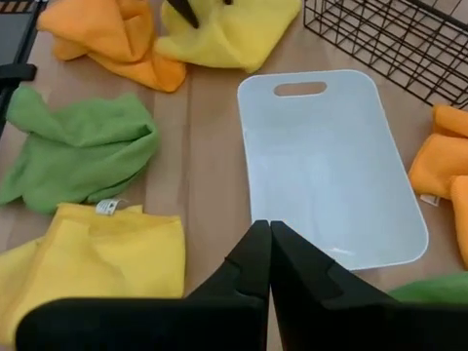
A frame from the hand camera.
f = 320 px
Q1. Work out how far left or right the yellow towel at pixel (104,256) is from the claw.
A1. Left: 0.13 metres

Q2. Ignoring left-right and up-down, how far ahead of the fingers along the gripper's pointing direction is the green towel at pixel (91,142)?
A2. About 0.20 metres

Q3. Which of these is nearer to the robot's fingertips: the white tray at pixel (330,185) or the orange microfiber towel at pixel (99,28)?
A3. The white tray

Q4. Relative to the TCP, is the white tag at pixel (429,199) off to the right? Return a boolean.
A4. True

Q5. how far is the white tag at pixel (429,199) in front of gripper along the direction its pointing
A5. About 0.21 metres

Q6. Which way is the green towel at pixel (91,142) from the gripper, left or right?
A6. Left

Q7. As seen by the hand camera, should the hand move up or down to line up on the yellow towel at pixel (104,256)?
A7. Down

